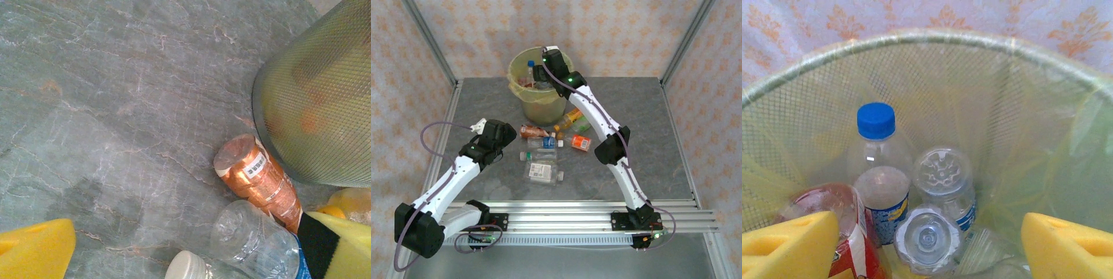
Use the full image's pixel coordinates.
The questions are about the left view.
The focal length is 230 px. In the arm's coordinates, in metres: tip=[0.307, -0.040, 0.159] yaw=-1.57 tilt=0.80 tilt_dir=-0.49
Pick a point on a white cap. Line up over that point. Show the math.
White cap: at (185, 267)
Going straight down, the gripper lands at: (121, 207)
Offset right in the picture ≈ 0.051 m
Offset up in the picture ≈ -0.050 m
Picture right, in the arm's axes = (cos(yaw), sin(yaw)) = (cos(-1.57), sin(-1.57)) = (0.001, -1.000)
Picture up, in the arm's axes = (-sin(yaw), cos(yaw)) = (1.000, 0.001)
Move = offset right · picture right + offset up · picture up = 0.051 · (0.001, -1.000) + (-0.050) · (1.000, 0.001) = (-0.050, -0.051) m
New position = tip + move = (0.307, -0.040) + (-0.050, -0.051) = (0.257, -0.091) m
Length of the move = √((-0.050)² + (-0.051)²) = 0.071 m
Lined up already (within 0.02 m)? 0.071 ≥ 0.02, so no
